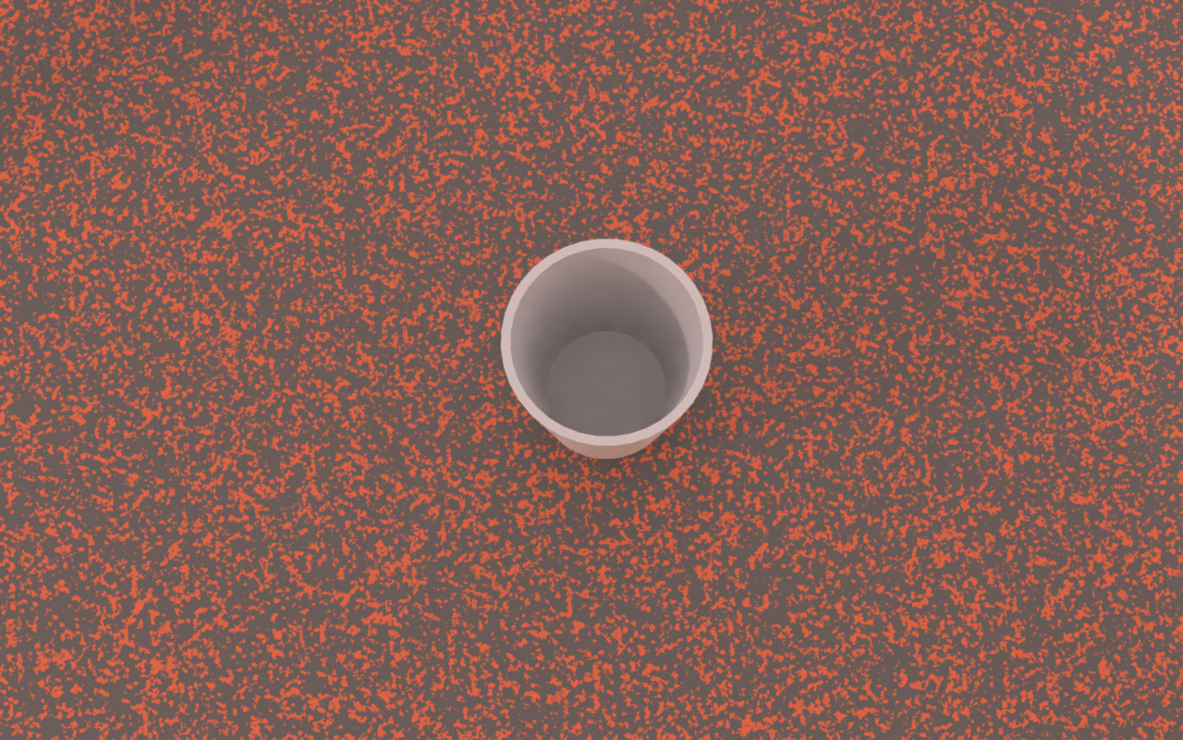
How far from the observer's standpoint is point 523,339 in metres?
0.945

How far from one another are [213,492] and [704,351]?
0.187m

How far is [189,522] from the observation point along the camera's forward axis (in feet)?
3.254

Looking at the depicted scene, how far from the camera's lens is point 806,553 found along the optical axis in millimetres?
989

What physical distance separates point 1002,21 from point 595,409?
0.201m

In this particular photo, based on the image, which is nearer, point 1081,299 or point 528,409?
point 528,409

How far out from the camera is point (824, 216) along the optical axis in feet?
3.324

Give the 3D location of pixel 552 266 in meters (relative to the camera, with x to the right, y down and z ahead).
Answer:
(-0.013, -0.033, 0.929)

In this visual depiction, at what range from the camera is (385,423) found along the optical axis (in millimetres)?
999

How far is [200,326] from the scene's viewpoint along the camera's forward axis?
3.300 feet

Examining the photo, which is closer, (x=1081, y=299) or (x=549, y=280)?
(x=549, y=280)

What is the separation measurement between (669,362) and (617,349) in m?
0.024

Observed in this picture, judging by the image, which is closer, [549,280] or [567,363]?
[549,280]

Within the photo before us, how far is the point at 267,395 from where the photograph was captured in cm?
100.1

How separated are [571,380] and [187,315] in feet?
0.445

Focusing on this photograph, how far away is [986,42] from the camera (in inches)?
40.40

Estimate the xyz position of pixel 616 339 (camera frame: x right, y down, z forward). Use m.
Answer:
(0.009, -0.010, 1.000)

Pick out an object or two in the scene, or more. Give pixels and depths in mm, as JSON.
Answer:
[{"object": "cup", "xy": [606, 345], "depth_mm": 1000}]
